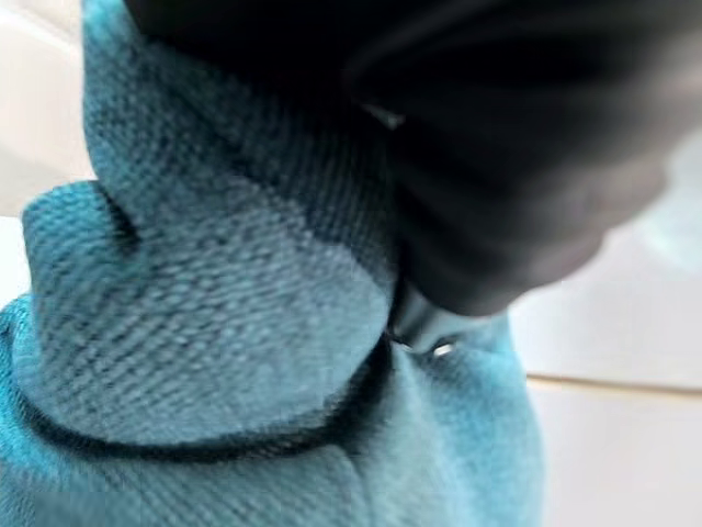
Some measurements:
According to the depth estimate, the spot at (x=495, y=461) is 10.0 centimetres from the camera.
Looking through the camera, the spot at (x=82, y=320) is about 6.0 centimetres away.
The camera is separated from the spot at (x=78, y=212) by 5.9 centimetres.
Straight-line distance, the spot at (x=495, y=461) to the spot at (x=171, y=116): 11.6 centimetres.
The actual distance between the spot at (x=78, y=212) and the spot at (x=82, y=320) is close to 1.9 centimetres.
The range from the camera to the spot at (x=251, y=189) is 6.3 centimetres.
